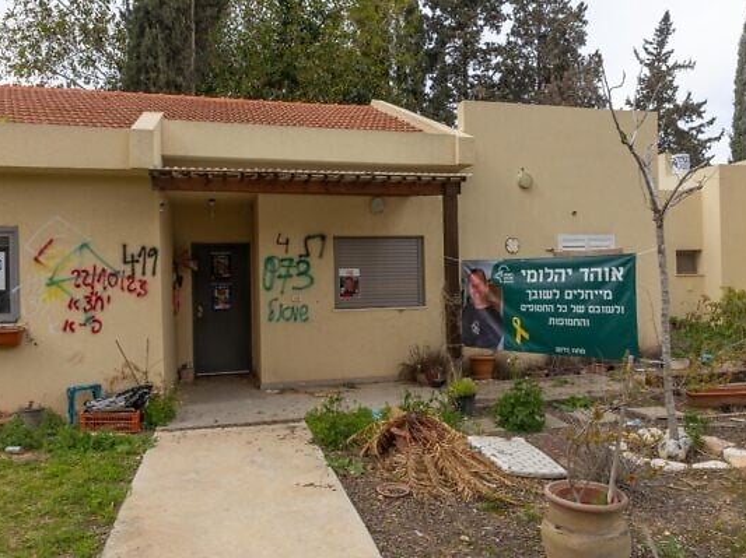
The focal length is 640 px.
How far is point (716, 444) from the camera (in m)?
6.305
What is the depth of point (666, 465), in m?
5.750
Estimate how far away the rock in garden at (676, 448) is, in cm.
596.9
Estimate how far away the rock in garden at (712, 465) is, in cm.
579.3
